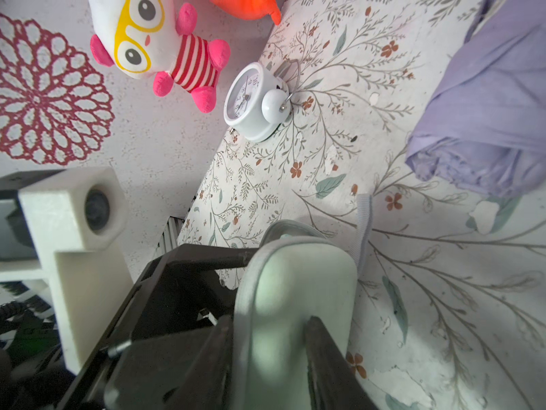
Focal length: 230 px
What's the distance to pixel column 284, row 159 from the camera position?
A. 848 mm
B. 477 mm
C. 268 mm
C
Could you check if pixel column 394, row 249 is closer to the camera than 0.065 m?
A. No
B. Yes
A
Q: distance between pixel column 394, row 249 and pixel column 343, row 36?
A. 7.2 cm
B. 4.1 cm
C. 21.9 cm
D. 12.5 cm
C
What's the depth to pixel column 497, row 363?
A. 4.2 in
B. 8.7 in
A
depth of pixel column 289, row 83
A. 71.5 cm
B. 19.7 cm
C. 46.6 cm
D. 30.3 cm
D
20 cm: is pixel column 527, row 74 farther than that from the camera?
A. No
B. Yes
A
